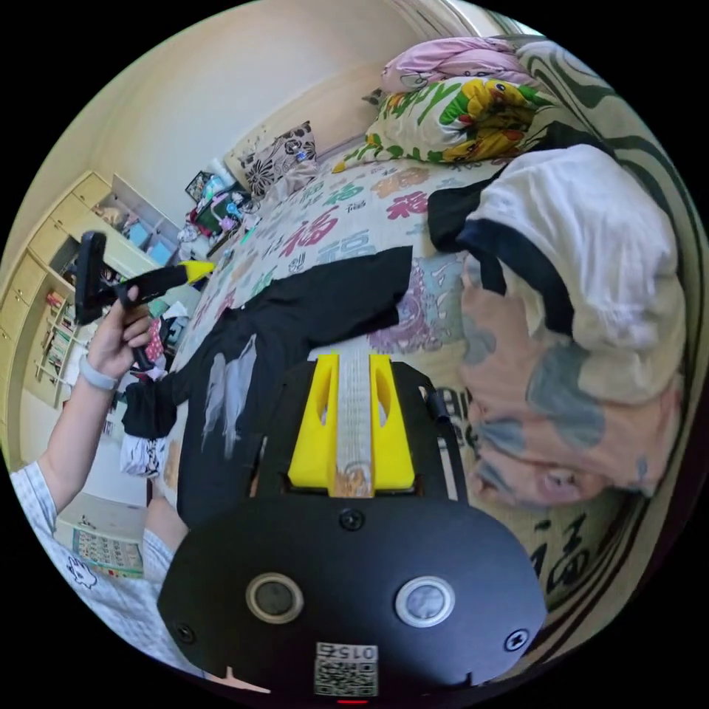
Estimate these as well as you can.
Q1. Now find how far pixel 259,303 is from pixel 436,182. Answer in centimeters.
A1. Looks like 51.8 centimeters.

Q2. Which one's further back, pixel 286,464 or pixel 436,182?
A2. That's pixel 436,182.

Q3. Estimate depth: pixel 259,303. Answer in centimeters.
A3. 44.3 centimeters or so.

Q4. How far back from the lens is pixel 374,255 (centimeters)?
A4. 32.6 centimeters or so.

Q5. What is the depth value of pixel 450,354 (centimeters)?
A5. Depth: 21.4 centimeters.

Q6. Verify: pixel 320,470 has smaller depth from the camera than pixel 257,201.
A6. Yes.

